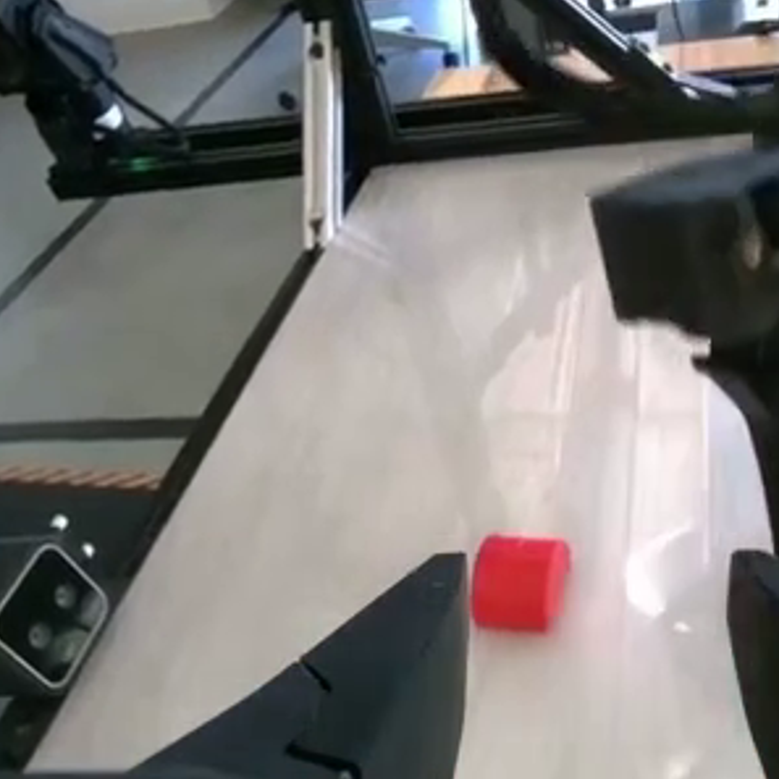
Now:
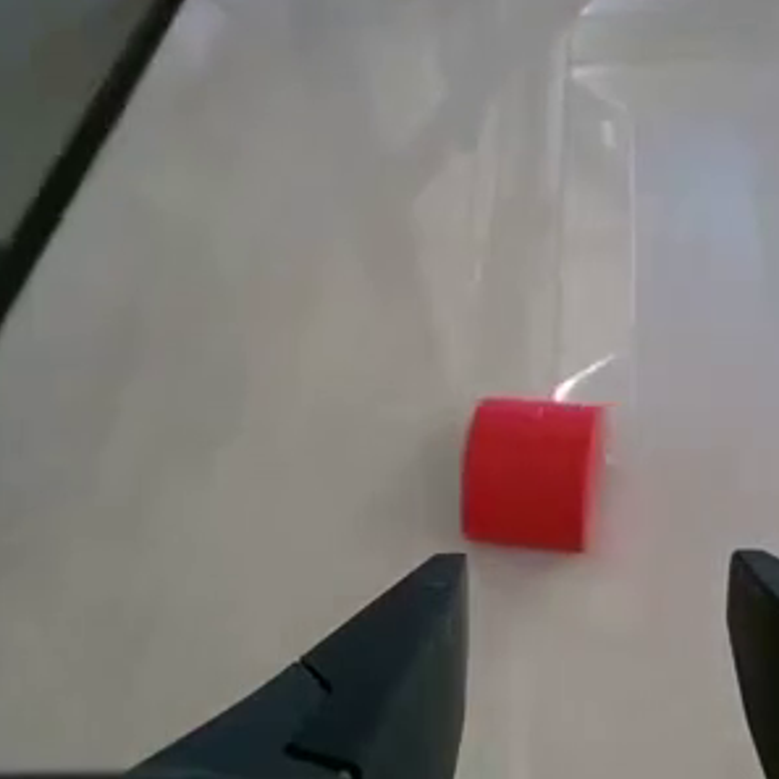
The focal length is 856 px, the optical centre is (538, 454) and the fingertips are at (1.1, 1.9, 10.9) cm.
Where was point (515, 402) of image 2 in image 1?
[504, 537]
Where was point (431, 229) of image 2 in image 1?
[480, 419]
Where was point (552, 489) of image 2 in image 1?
[529, 591]
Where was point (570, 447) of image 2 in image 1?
[540, 565]
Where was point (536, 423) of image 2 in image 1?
[517, 549]
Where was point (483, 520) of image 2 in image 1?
[485, 612]
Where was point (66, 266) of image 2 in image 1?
[237, 432]
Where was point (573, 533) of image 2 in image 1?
[540, 621]
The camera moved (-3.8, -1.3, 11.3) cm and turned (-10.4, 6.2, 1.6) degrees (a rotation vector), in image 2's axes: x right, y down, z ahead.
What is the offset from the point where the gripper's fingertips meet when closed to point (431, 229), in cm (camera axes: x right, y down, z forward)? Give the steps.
Match in image 1: (480, 419)
Lens distortion: small
Without the rotation = (480, 419) rotated by (10.4, -6.2, -1.6) degrees = (380, 262)
Disparity in x = 380 - 431 = -51 px
Pixels from centre = 380 - 538 = -158 px
Depth = (focal length × move right - pixels from centre × move ahead) / disparity = (856 × (-3.8) - (-158) × 11.3) / (-51) = (-3252.8 - (-1785.4)) / (-51) = -1467.4 / (-51) = 28.8 cm
Right of the camera = (x - centre x) × depth / focal length = (431 - 538) × 28.8 / 856 = -3.6 cm
Down from the camera = (y - centre y) × depth / focal length = (229 - 454) × 28.8 / 856 = -7.6 cm
From the fingertips = (right, down, depth) - fingertips = (-3.6, -7.6, 28.8) - (1.1, 1.9, 10.9) = (-4.7, -9.5, 17.9) cm
Would the fingertips close on that exact spot? no
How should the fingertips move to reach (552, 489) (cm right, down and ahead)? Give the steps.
Match in image 1: (529, 591)
Lens distortion: small
Without the rotation = (529, 591) rotated by (10.4, -6.2, -1.6) degrees = (438, 436)
Disparity in x = 438 - 552 = -114 px
Pixels from centre = 438 - 538 = -100 px
Depth = (focal length × move right - pixels from centre × move ahead) / disparity = (856 × (-3.8) - (-100) × 11.3) / (-114) = (-3252.8 - (-1130)) / (-114) = -2122.8 / (-114) = 18.6 cm
Right of the camera = (x - centre x) × depth / focal length = (552 - 538) × 18.6 / 856 = 0.3 cm
Down from the camera = (y - centre y) × depth / focal length = (489 - 454) × 18.6 / 856 = 0.8 cm
From the fingertips = (right, down, depth) - fingertips = (0.3, 0.8, 18.6) - (1.1, 1.9, 10.9) = (-0.8, -1.1, 7.7) cm
Would the fingertips close on that exact spot? no
